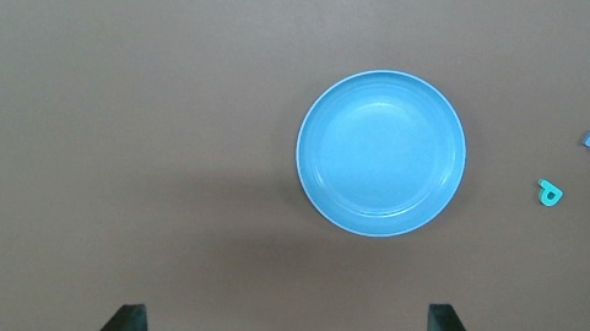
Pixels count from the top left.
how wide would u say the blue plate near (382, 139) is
196 mm
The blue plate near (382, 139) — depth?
571 mm
